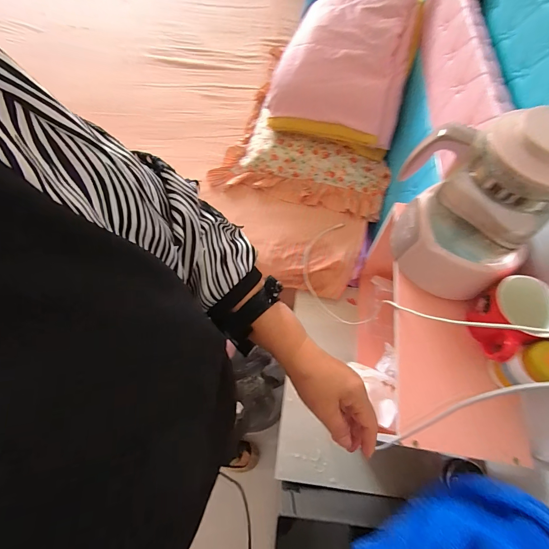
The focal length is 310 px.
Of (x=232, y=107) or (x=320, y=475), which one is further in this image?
(x=232, y=107)

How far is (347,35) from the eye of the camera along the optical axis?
808mm

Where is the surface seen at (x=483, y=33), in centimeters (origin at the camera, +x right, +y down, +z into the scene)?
(42.6, -49.1, 58.7)

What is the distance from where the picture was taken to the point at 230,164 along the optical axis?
0.986 metres

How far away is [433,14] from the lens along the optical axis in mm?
770

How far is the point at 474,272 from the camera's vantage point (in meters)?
0.418

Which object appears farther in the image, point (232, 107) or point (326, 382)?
point (232, 107)

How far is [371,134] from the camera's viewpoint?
788mm

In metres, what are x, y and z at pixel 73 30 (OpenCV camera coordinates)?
(-0.904, -1.103, 1.375)

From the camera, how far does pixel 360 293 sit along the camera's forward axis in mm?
853

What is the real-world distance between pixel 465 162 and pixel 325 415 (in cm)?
34.0

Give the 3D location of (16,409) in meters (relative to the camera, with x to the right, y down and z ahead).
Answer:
(-0.152, 0.079, 0.197)

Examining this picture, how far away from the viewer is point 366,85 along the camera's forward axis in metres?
0.769

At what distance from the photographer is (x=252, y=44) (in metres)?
1.335

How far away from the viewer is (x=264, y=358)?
112.3 centimetres

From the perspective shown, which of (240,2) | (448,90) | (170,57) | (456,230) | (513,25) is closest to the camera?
(456,230)

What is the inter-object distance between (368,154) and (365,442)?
785 millimetres

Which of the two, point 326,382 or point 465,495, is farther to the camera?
point 326,382

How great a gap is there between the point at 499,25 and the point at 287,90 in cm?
48.1

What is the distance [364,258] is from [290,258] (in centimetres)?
19.8

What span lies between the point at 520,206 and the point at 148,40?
1.604 meters

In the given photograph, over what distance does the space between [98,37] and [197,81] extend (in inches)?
22.08

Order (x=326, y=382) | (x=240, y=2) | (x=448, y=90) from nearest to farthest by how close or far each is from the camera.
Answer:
1. (x=326, y=382)
2. (x=448, y=90)
3. (x=240, y=2)
